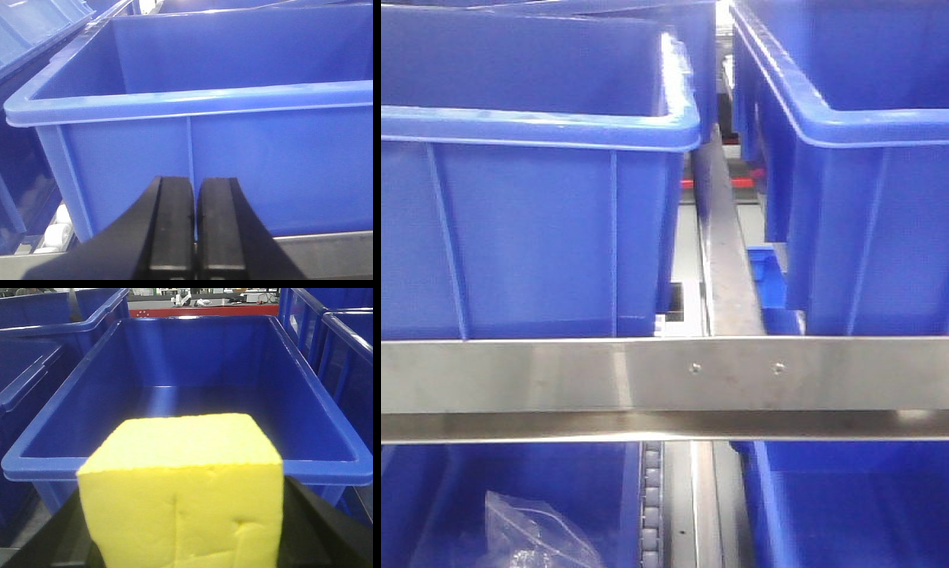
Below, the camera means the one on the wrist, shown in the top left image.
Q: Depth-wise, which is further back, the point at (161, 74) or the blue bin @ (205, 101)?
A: the point at (161, 74)
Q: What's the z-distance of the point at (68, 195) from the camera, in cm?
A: 29.0 cm
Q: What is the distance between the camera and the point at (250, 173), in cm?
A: 28.5 cm
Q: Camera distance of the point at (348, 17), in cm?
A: 53.2 cm
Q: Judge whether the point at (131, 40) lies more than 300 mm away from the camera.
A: yes
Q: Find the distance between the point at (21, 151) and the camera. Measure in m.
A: 0.377 m
